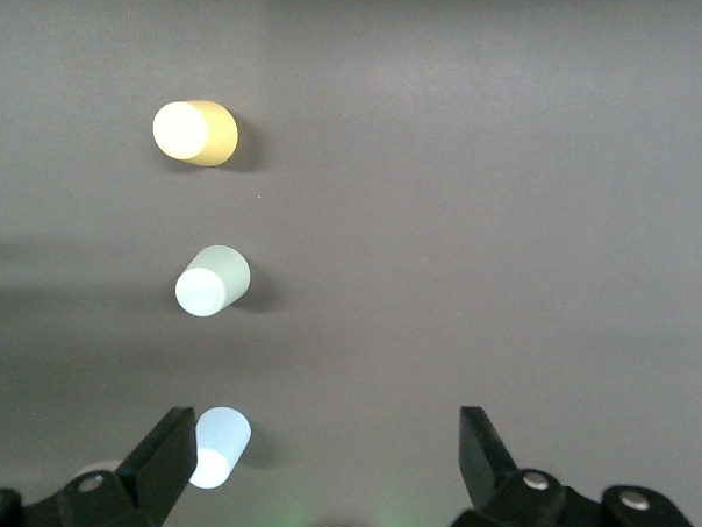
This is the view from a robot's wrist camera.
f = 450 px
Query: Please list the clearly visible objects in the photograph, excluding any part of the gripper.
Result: Yellow cylinder, pale green cylinder, pale blue cylinder
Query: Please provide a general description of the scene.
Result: Three cylindrical objects in yellow, pale green and pale blue are arranged roughly in a line on a plain grey surface. Two black gripper fingers extend into view from the bottom of the photograph, and the left one is beside the pale blue object. Soft shadows fall to the right of the cylinders.
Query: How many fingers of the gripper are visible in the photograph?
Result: Two fingers of the gripper are visible.
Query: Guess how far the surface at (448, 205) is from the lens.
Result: ~0.558 metres
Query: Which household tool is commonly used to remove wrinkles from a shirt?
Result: A clothes iron
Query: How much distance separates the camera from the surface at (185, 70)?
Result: ~0.515 metres
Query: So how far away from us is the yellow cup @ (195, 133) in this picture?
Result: ~0.454 metres
